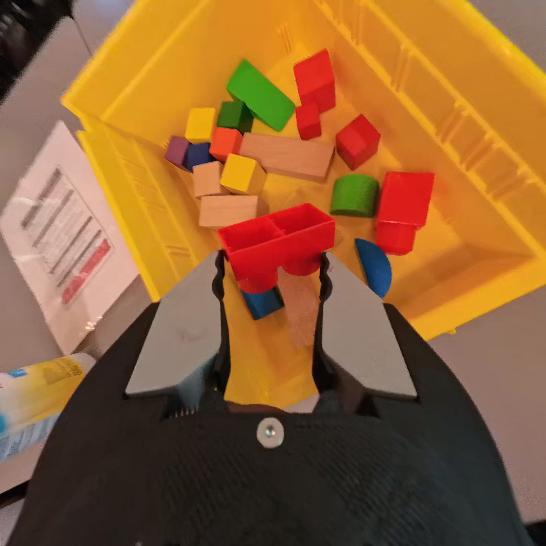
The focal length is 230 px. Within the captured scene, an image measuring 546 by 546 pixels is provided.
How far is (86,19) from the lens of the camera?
0.33 metres

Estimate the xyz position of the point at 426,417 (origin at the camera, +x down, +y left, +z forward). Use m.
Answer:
(0.035, -0.038, 0.056)

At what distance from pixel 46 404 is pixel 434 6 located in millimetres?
433

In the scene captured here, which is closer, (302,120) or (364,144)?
(364,144)

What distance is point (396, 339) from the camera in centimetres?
7.6

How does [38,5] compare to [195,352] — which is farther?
[38,5]

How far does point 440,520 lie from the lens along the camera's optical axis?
0.04 meters

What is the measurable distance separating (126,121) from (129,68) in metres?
0.04

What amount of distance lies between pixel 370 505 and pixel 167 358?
0.195ft

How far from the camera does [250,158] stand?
224 mm

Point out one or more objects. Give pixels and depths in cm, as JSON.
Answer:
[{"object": "yellow bin", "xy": [487, 124], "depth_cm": 11.5}, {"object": "plain wooden block", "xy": [298, 307], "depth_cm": 20.3}, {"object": "blue half-disc", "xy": [376, 267], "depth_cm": 17.0}, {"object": "laminated sheet", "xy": [59, 224], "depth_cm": 34.0}, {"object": "blue block", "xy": [261, 303], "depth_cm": 21.5}, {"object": "red cube", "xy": [357, 142], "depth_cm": 18.2}]

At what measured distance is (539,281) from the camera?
0.13 m

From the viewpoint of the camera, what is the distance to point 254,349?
0.20 m

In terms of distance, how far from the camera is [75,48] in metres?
0.34

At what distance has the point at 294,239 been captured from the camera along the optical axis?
12.4cm

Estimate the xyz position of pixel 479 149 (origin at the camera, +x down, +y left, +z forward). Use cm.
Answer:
(-6.7, -11.3, 12.5)

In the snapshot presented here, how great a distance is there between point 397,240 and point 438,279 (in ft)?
0.16

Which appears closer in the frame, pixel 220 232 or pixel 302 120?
pixel 220 232
